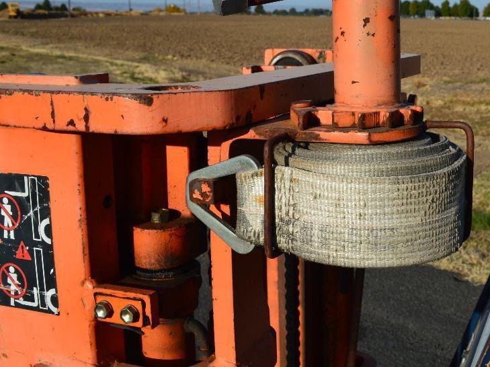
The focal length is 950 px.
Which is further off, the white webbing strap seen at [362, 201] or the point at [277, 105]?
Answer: the point at [277, 105]
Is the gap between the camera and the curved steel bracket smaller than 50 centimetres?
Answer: no
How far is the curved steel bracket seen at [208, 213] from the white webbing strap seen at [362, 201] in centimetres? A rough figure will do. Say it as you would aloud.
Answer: twenty centimetres
